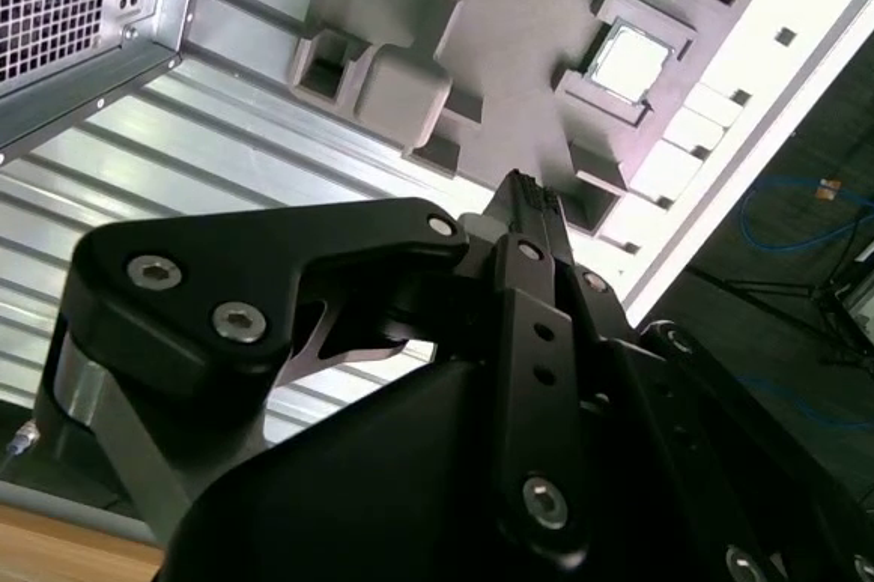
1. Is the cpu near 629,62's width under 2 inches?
Yes.
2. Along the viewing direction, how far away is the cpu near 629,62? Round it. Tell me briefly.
About 13 inches.
